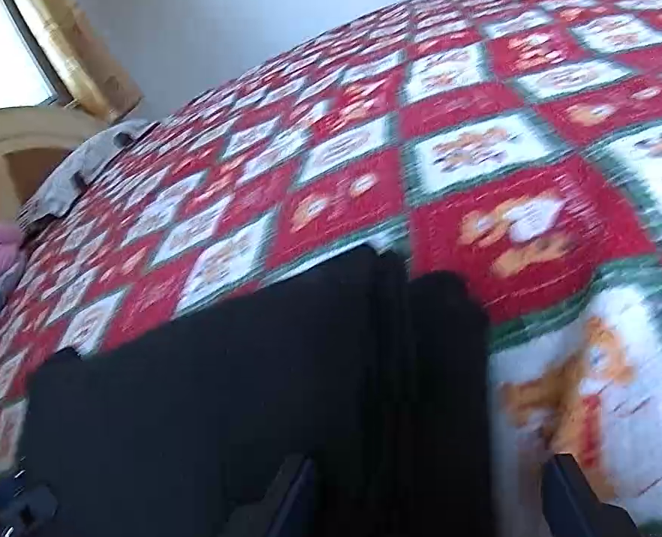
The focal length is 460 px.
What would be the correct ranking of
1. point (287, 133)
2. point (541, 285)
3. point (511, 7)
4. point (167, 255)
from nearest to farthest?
1. point (541, 285)
2. point (167, 255)
3. point (287, 133)
4. point (511, 7)

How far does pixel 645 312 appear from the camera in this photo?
11.4 centimetres

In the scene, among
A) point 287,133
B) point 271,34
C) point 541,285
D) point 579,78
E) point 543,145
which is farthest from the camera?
point 271,34

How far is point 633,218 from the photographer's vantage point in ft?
0.471

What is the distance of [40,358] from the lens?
411mm

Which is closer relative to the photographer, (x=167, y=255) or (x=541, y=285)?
(x=541, y=285)

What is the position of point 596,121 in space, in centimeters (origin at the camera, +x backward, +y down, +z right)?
(-22.5, -9.2, 14.6)

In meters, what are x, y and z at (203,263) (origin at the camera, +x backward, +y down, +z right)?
(-0.358, -0.006, -0.102)

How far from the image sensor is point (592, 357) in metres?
0.115

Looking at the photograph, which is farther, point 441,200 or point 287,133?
point 287,133

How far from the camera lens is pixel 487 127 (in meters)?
0.281

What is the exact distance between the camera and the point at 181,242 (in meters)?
0.425

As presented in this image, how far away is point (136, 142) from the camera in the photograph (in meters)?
1.420

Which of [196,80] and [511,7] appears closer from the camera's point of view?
[511,7]

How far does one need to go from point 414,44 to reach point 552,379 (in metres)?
0.568

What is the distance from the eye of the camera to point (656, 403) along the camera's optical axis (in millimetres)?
94

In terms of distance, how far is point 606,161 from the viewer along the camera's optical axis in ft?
0.594

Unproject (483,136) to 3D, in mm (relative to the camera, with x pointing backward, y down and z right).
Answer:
(-274, -87, 93)

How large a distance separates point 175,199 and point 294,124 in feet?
0.569

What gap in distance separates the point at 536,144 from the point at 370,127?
0.608 feet

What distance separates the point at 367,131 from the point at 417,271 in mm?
224

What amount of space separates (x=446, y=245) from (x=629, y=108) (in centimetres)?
14.9

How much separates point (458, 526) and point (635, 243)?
112 millimetres
